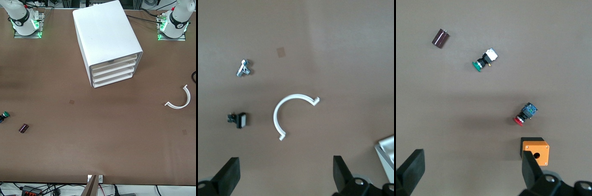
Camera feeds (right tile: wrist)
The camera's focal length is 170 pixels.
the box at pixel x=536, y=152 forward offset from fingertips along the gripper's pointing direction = 34.9 cm
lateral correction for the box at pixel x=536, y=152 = right
